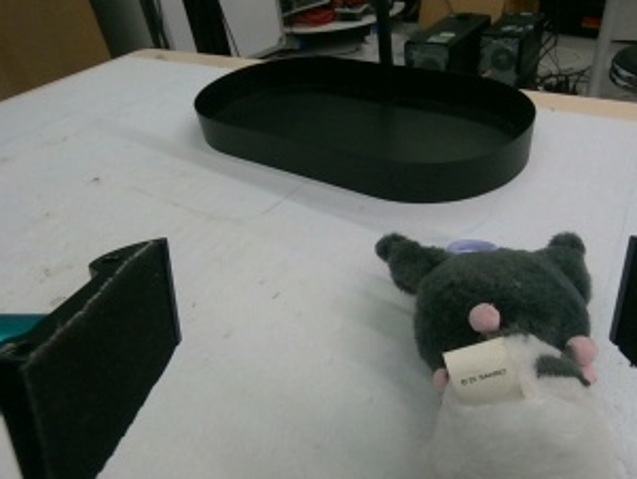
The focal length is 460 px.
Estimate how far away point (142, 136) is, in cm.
42.9
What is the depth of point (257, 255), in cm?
27.1
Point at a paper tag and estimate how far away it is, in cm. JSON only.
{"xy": [481, 363], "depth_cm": 12.6}
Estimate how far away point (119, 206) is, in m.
0.331
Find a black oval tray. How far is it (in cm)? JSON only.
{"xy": [403, 134], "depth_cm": 37.3}
